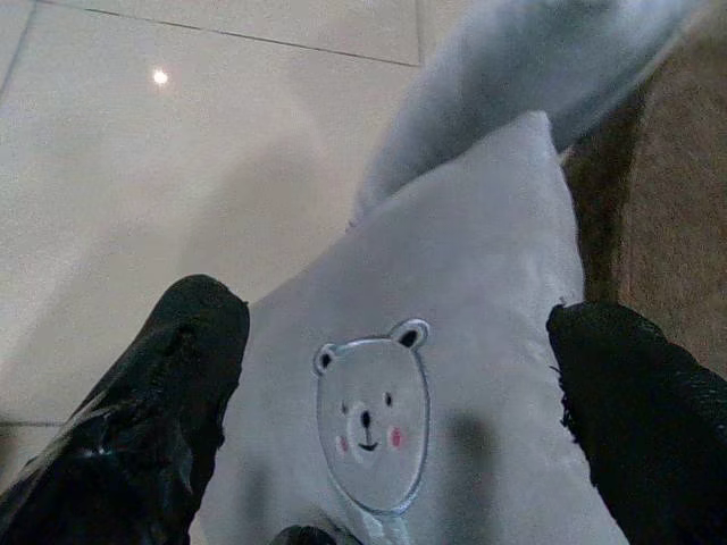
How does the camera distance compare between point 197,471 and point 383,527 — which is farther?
point 383,527

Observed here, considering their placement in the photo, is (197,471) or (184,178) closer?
(197,471)

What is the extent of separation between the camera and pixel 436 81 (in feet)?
1.29

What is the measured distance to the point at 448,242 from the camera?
0.23 metres

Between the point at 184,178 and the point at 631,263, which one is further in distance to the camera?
the point at 184,178

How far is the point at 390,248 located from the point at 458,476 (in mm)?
122

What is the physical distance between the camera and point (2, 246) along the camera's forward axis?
1.800 ft

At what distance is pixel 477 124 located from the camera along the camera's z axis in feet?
1.16

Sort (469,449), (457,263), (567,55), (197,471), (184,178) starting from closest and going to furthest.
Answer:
(197,471), (469,449), (457,263), (567,55), (184,178)

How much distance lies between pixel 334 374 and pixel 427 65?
0.33 meters

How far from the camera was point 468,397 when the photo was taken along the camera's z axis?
0.566 ft

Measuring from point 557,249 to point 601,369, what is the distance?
0.14 meters

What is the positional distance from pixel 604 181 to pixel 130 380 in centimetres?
29.3

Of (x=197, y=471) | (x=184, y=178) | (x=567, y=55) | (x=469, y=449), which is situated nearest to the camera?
(x=197, y=471)

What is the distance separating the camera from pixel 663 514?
0.223 ft

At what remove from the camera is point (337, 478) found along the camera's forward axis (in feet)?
0.68

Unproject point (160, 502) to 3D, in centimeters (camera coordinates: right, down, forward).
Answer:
(-2.8, 3.2, 6.2)

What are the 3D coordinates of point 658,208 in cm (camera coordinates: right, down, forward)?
(14.9, -3.0, 23.3)

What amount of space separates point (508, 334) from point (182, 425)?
0.463 feet

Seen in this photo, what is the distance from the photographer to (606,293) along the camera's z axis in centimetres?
23.6

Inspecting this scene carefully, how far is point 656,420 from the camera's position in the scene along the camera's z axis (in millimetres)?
69

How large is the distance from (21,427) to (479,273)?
0.54 metres

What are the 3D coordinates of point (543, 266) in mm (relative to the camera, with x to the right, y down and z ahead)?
(78, 0, 200)
